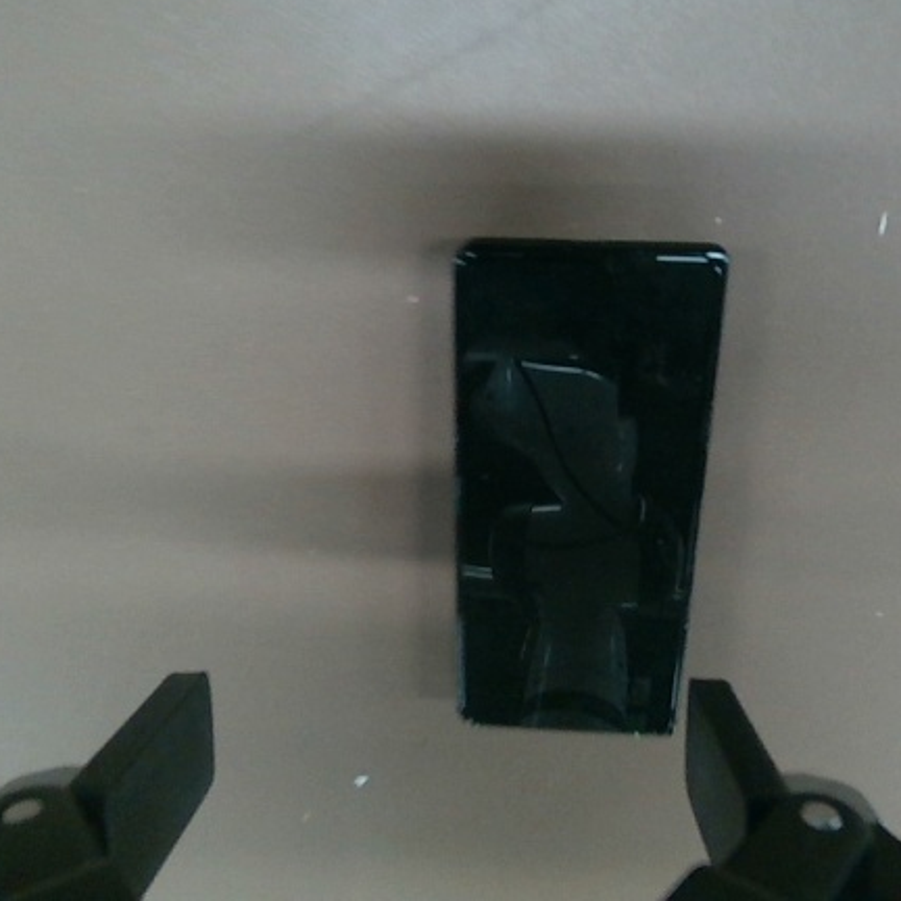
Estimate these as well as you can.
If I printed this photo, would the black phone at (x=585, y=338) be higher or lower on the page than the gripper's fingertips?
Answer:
higher
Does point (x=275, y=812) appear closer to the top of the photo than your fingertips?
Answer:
no
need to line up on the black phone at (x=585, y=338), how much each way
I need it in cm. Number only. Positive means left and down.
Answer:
-3.1, -7.1
